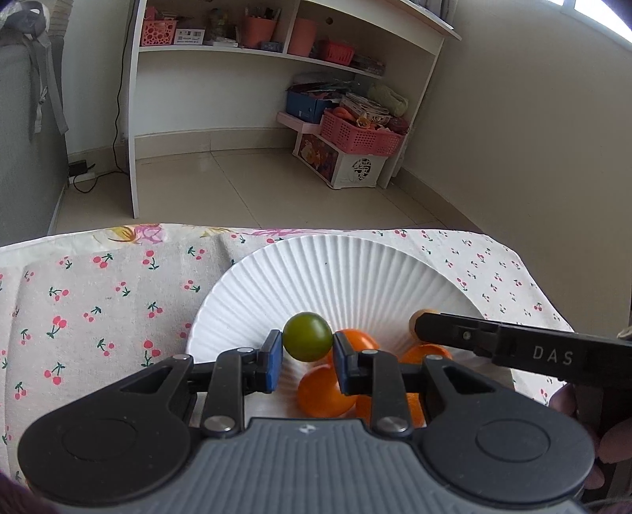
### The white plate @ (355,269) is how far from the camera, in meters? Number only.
0.220

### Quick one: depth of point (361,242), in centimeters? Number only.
22.8

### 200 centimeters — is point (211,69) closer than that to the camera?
Yes

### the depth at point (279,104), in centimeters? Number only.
110.3

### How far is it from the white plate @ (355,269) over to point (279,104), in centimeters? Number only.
114.0

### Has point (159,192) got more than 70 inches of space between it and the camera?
No

